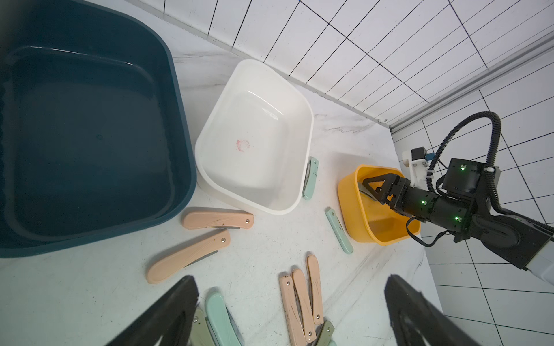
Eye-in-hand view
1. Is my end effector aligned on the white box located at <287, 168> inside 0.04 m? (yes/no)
No
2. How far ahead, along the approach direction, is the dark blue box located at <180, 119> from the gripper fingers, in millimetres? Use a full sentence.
To be level with the dark blue box located at <180, 119>, the gripper must still advance 174 mm.
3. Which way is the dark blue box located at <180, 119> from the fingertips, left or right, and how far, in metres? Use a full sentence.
The lateral move that lines the hand up with the dark blue box located at <180, 119> is 0.128 m to the left.
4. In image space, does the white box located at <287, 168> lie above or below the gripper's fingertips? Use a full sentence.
In the shot, the white box located at <287, 168> is above the gripper's fingertips.
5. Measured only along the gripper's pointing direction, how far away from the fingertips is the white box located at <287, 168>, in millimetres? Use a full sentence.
The white box located at <287, 168> lies ahead of the gripper tips, along the gripper axis, by 274 mm.
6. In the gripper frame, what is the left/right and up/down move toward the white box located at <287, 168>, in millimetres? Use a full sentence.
The in-plane displacement from the gripper axis to the white box located at <287, 168> amounts to 2 mm to the right and 71 mm down.
